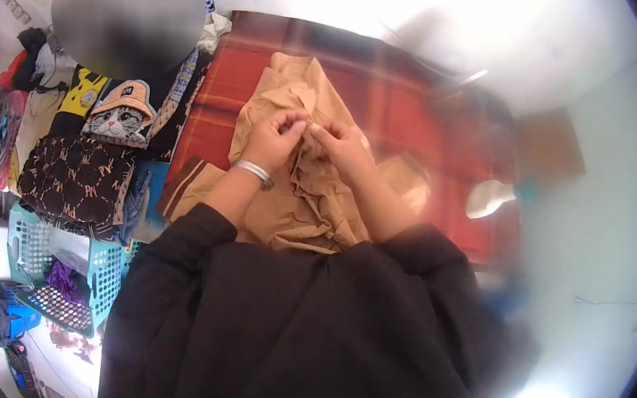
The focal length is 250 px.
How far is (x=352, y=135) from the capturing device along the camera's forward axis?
0.396 meters

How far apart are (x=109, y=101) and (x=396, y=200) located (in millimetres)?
614

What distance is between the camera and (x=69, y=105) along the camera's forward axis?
1.199 ft

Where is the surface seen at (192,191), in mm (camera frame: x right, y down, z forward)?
(-253, -15, 465)

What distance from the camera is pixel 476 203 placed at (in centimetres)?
55.5

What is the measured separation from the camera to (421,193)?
21.49 inches

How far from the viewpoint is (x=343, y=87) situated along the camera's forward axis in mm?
607

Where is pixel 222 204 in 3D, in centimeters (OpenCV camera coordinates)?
(-13.6, 0.8, 34.1)

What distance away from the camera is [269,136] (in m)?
0.353

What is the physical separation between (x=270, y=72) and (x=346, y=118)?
8.10 inches

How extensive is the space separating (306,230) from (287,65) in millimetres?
411

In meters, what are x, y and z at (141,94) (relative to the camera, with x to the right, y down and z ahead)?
(-0.361, -0.219, 0.394)

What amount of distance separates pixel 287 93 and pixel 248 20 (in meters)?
0.391

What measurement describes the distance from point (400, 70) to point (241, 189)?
0.615 metres

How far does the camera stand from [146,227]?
45.1 centimetres

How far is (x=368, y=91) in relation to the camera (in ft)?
1.998

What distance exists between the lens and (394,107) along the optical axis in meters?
0.612

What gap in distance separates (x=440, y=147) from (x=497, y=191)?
0.647 ft
